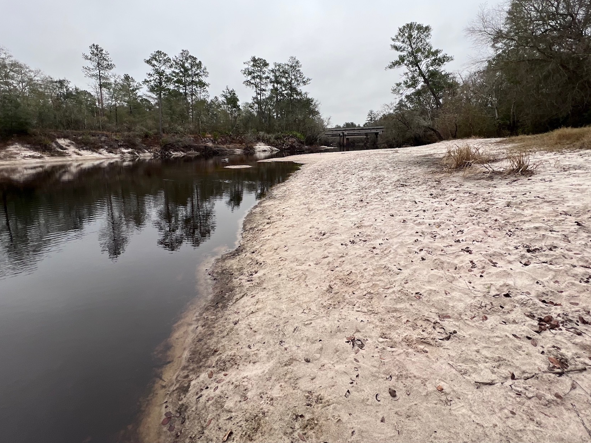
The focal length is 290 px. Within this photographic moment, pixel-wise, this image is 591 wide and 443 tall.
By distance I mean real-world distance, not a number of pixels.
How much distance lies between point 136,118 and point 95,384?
58553mm

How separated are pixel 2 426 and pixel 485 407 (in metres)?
4.97

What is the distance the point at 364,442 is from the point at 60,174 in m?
29.7

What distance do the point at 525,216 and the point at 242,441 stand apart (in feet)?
19.3

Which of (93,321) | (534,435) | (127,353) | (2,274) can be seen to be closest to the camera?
(534,435)

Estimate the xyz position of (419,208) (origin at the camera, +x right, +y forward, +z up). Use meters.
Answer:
(3.03, 7.13, 0.31)

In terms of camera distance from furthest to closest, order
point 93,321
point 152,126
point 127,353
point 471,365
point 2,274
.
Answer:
1. point 152,126
2. point 2,274
3. point 93,321
4. point 127,353
5. point 471,365

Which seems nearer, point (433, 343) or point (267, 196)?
point (433, 343)

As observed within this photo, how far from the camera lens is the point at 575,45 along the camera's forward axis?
15.8 metres

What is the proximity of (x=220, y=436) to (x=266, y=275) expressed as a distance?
325 centimetres

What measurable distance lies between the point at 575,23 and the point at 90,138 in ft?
170

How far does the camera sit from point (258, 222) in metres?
10.2

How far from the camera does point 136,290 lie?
6300 millimetres

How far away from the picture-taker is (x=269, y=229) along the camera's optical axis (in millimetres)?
8891

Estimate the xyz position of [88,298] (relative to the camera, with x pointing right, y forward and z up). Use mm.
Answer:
(-4216, 6046, -1558)

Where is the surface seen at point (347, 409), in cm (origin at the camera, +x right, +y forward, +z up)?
(48, 269, -172)

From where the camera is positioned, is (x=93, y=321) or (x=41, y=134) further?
(x=41, y=134)

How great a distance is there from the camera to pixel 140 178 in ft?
73.8

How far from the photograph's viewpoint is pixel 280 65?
64.3m

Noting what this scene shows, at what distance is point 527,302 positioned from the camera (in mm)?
3433

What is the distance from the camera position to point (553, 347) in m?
2.81

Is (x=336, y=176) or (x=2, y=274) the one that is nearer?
(x=2, y=274)

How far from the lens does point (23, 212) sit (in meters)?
12.3
